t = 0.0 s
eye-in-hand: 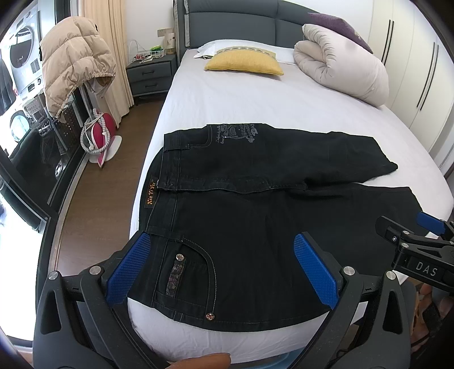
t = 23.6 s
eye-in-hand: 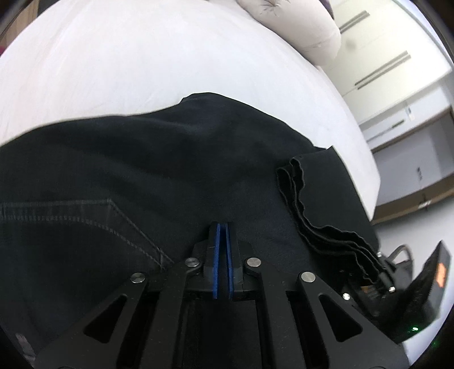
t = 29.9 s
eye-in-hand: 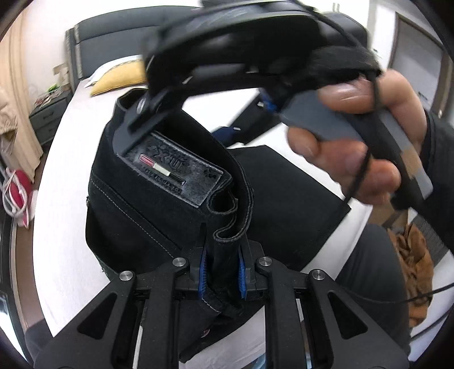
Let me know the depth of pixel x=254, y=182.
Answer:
292 mm.
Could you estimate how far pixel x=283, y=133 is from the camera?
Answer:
Looks like 424 mm.
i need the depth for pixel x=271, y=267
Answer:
72 mm, roughly.
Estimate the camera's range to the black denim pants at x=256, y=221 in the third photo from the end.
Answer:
Somewhere near 239 mm.
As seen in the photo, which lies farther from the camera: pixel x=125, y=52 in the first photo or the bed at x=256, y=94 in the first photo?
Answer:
Looks like pixel x=125, y=52 in the first photo.
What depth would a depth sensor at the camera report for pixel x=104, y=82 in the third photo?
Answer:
Estimated at 694 mm.
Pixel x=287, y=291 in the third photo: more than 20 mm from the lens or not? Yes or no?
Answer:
Yes
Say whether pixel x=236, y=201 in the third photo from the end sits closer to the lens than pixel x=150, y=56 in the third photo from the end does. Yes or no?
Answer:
Yes
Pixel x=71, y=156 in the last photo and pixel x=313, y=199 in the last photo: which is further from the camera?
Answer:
Pixel x=71, y=156 in the last photo lies farther out.
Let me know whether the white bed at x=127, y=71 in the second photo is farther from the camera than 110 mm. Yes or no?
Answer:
Yes
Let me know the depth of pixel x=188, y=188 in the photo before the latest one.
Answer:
The depth is 130 mm.
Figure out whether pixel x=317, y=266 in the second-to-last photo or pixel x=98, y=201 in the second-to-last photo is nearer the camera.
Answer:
Pixel x=98, y=201 in the second-to-last photo is nearer the lens.
